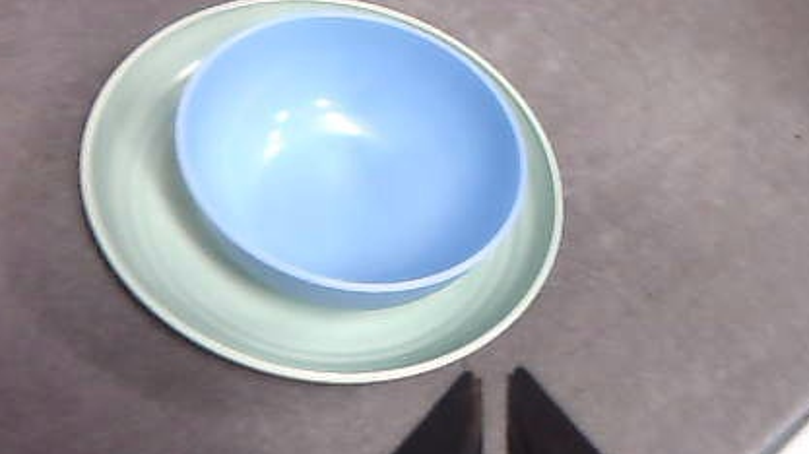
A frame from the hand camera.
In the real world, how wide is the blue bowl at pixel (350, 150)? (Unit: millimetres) 141mm
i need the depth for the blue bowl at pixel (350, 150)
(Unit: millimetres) 407mm
